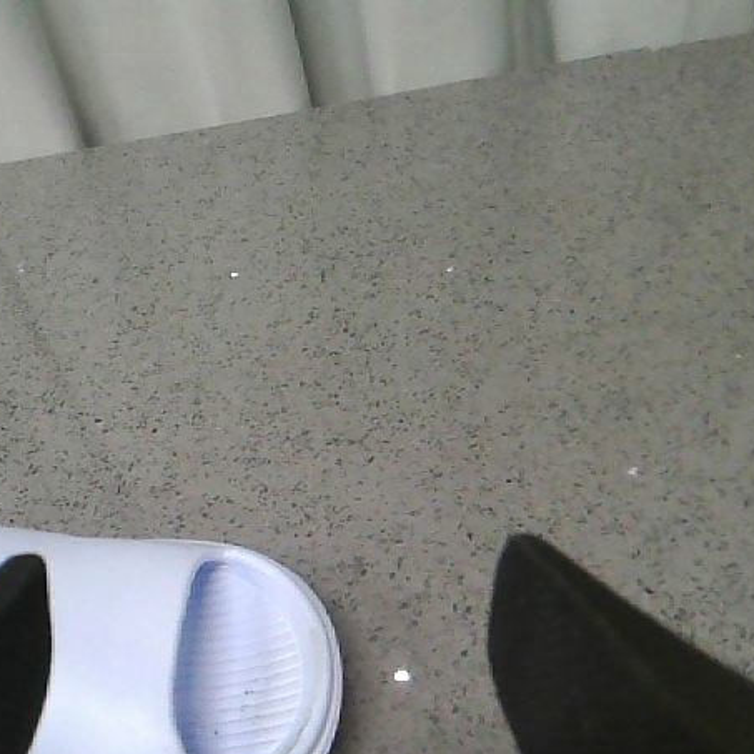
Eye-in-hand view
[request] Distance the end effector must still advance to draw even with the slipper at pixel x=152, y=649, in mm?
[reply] 108 millimetres
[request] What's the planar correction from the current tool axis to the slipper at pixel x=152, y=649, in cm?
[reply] left: 3.7 centimetres / down: 9.5 centimetres
